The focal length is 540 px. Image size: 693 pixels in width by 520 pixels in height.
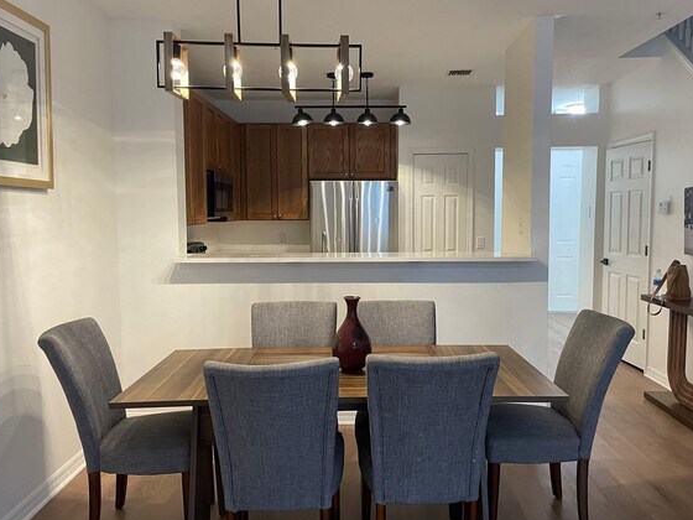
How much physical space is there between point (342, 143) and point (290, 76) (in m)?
3.50

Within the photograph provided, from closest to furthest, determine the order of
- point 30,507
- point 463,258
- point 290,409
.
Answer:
point 290,409 → point 30,507 → point 463,258

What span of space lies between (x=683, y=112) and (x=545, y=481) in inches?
118

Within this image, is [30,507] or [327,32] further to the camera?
[327,32]

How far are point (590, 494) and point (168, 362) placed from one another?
217 cm

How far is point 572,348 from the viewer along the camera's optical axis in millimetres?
2501

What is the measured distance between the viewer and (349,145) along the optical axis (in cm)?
548

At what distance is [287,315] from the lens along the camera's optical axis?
9.25ft

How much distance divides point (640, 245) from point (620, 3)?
2.34 m

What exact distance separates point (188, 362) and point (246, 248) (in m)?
3.50

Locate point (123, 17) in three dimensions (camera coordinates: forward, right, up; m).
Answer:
(3.30, -1.36, 1.48)

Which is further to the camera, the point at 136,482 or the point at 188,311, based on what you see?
the point at 188,311

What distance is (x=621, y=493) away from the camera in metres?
2.68

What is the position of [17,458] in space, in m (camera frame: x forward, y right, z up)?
(2.48, -1.49, -0.90)

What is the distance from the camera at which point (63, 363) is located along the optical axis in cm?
203

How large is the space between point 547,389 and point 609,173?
390 centimetres

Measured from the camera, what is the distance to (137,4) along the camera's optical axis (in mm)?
3071

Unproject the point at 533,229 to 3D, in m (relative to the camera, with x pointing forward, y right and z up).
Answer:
(3.43, 1.21, 0.20)

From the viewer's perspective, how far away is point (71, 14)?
2.90 m

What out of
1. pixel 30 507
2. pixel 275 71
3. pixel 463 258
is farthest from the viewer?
pixel 275 71

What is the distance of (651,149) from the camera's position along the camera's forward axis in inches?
175

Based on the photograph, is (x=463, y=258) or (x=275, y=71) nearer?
(x=463, y=258)

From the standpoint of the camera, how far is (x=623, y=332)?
2161 mm
